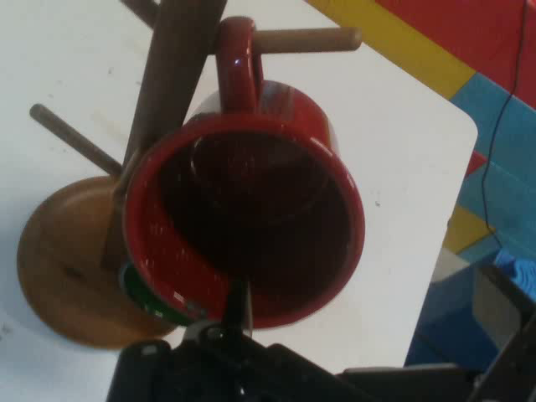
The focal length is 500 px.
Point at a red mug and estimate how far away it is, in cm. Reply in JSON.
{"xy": [246, 194], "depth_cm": 29.7}
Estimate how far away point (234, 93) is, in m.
0.21
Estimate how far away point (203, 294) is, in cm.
24.9
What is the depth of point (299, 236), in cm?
28.2
